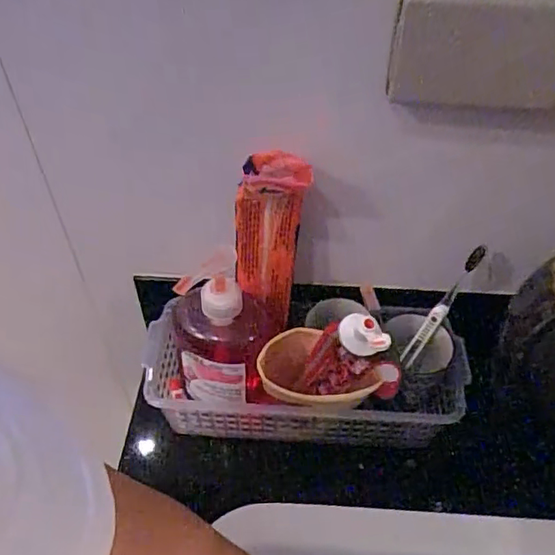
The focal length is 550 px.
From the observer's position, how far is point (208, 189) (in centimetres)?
47.0

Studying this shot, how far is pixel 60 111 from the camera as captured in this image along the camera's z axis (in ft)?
1.408

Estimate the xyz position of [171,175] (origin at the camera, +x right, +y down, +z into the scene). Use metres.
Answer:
(-0.089, -0.086, 0.462)

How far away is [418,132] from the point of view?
431 mm

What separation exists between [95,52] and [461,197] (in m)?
0.320

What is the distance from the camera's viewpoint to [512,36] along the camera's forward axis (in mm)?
362

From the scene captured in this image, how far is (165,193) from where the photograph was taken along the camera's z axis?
49.2 centimetres

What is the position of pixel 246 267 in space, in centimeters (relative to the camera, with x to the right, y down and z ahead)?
(-3.0, -0.9, 52.3)

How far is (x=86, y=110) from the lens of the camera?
413 mm

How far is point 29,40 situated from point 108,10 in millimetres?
126

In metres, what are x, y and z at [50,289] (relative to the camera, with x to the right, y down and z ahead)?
(-0.263, 0.014, 0.637)

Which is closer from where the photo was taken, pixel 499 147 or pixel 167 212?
pixel 499 147

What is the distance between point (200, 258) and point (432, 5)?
0.317 meters

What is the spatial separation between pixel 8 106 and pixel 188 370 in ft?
0.896

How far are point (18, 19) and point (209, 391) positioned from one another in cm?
34.1

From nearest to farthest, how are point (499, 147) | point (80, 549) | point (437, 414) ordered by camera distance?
1. point (80, 549)
2. point (499, 147)
3. point (437, 414)

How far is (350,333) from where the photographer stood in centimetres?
40.3

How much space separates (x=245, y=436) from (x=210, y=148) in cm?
29.0

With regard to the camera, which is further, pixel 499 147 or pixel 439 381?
pixel 439 381

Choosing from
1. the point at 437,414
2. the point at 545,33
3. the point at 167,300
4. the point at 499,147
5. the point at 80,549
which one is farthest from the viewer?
the point at 167,300

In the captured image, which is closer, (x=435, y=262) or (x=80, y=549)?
(x=80, y=549)

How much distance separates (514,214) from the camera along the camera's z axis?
493 mm

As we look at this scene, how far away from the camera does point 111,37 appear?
308 mm
